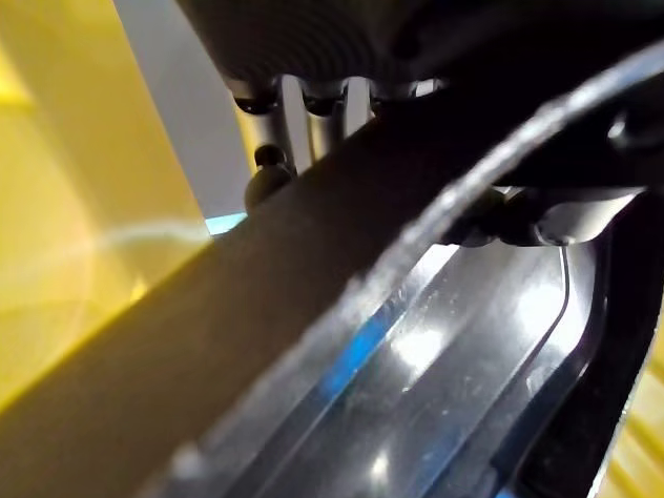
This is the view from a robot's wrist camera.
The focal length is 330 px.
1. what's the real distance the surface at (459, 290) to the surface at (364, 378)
5.6 cm
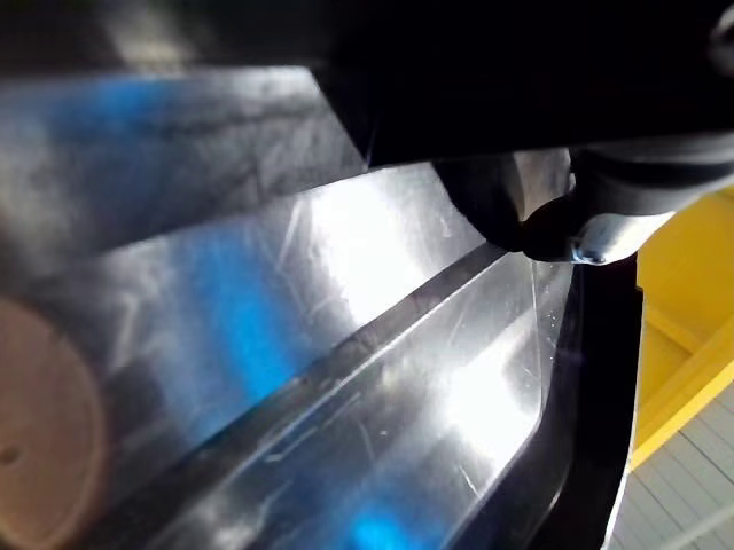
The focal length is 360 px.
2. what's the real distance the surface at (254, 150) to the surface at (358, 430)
7.8 cm
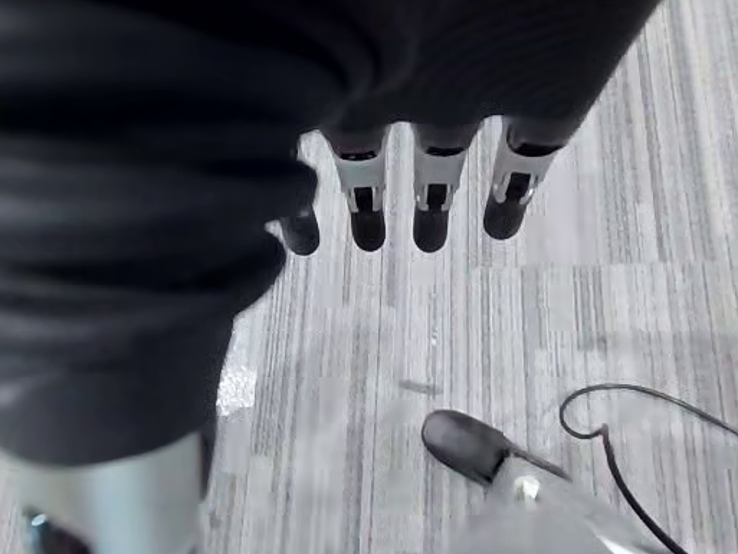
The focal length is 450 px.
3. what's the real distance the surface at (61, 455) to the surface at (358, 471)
60.9 cm
